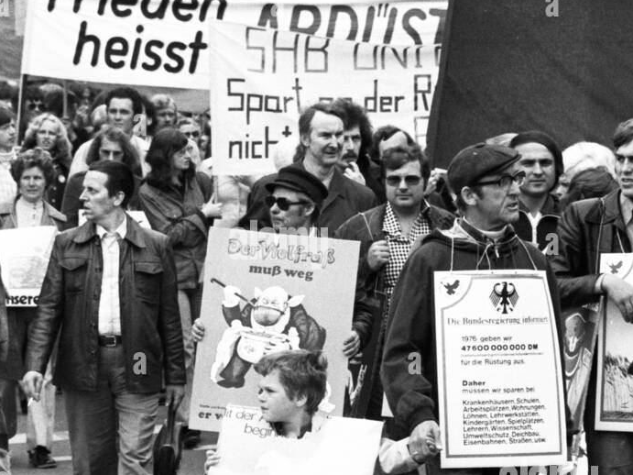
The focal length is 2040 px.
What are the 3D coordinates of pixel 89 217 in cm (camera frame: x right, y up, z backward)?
(-106, 9, -946)

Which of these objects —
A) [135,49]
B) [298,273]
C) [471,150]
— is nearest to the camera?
[471,150]

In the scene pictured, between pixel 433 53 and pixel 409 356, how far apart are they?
22.3 ft

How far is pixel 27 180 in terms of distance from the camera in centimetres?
1189

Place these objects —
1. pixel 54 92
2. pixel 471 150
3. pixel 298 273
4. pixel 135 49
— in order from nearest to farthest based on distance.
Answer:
pixel 471 150
pixel 298 273
pixel 135 49
pixel 54 92

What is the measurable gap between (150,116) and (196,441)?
6.67 metres

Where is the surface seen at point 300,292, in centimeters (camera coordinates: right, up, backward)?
(-7, -23, -875)

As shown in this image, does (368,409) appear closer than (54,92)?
Yes

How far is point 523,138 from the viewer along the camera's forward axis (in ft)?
30.0

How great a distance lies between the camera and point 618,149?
780 cm

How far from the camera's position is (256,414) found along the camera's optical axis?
7.05m

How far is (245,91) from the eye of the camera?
1277 cm

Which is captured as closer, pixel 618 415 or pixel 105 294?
pixel 618 415

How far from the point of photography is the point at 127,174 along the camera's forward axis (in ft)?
31.3

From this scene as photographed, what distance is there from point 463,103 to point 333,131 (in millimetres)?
650

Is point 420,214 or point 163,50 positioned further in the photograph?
point 163,50

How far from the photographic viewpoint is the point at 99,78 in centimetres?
1580

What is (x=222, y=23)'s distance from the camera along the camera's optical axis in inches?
510

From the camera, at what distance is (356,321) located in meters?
9.01

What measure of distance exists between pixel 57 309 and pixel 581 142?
8.79 ft

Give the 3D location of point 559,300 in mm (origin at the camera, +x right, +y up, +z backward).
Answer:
(834, -216, -7014)

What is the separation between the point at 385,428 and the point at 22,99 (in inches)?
303

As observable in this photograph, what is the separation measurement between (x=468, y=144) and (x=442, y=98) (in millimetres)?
255
